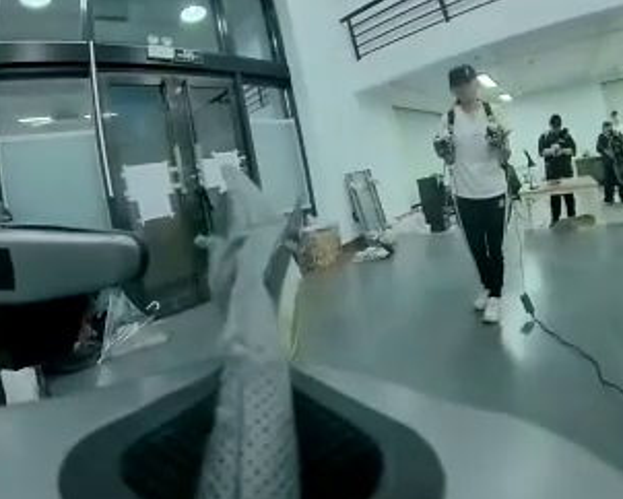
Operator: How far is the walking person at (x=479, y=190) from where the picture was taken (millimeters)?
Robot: 1847 millimeters
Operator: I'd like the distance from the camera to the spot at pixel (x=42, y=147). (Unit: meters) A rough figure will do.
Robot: 1.98 meters
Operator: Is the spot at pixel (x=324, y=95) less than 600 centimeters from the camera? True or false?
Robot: True
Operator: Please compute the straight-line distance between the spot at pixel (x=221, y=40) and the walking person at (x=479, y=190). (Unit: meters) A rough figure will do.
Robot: 3.38 meters
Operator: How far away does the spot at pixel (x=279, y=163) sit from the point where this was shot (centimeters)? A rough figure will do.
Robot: 393 centimeters
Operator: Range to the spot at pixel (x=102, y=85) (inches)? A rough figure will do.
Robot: 88 inches
